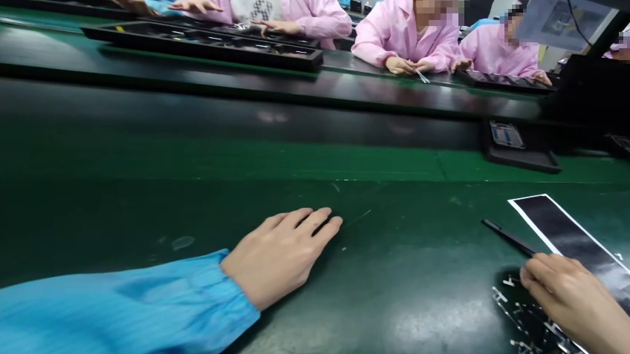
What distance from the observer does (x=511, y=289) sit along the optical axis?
0.187 meters

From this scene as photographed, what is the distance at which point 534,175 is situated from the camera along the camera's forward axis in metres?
0.307

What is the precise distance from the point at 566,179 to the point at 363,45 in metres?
0.966

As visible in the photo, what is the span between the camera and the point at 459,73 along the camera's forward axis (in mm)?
768

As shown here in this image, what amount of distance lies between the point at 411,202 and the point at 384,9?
105.5 centimetres

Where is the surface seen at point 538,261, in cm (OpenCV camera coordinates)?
(19.7, 11.3, 16.3)

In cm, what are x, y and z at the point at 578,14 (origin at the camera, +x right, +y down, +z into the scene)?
(72.9, -67.1, 39.4)

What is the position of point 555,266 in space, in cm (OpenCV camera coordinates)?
(19.8, 11.2, 14.6)

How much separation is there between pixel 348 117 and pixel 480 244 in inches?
45.57

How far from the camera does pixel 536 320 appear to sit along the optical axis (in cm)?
16.3

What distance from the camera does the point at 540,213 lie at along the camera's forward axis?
24.4 centimetres

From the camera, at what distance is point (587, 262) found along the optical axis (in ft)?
0.593

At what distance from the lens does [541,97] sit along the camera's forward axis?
65.3 cm

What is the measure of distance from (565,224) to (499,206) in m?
0.103

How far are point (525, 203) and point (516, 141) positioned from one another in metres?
0.242

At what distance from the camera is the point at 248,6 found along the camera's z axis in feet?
3.423

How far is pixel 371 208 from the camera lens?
0.301 meters

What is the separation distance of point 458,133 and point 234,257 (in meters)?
1.305
